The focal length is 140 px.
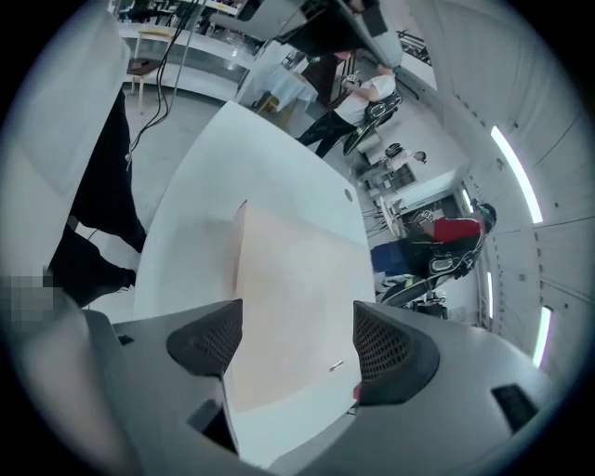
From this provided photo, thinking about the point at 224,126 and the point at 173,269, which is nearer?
the point at 173,269

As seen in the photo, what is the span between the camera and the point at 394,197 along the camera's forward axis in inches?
132.12

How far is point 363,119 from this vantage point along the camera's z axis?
1.073 meters

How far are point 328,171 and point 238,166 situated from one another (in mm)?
337

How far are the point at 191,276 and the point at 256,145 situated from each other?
1.011ft

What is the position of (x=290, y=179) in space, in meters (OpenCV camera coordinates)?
(-0.016, -0.139, 0.344)

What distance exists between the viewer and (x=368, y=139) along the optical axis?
328.4cm

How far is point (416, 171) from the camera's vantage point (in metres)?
2.782

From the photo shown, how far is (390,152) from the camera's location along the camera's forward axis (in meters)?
2.552

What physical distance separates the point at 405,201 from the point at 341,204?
174.53 inches

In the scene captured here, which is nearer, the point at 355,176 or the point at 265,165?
the point at 265,165

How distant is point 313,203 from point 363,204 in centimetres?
311.3

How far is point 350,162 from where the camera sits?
3159 mm

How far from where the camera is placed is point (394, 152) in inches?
99.47

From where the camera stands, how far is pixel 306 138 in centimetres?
142.6

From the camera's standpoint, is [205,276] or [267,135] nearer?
[205,276]

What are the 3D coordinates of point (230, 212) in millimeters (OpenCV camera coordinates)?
(-116, -38, 228)
